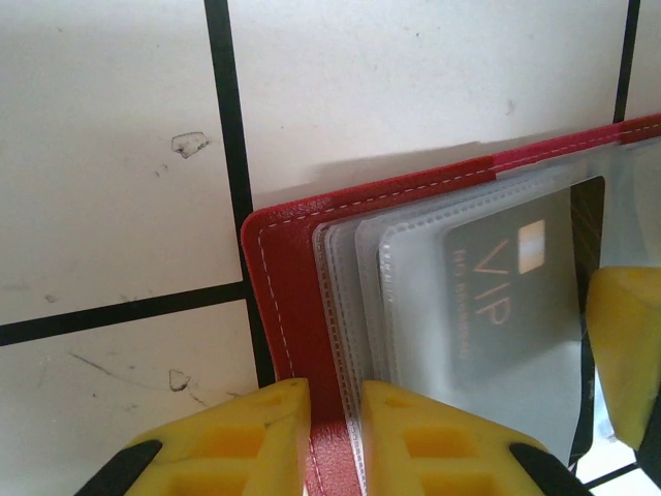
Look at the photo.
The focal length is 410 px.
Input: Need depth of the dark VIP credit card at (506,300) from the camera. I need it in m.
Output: 0.097 m
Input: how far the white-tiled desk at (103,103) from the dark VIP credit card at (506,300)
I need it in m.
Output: 0.093 m
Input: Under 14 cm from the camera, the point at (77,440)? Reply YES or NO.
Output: YES
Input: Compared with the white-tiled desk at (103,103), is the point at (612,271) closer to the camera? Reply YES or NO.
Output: NO
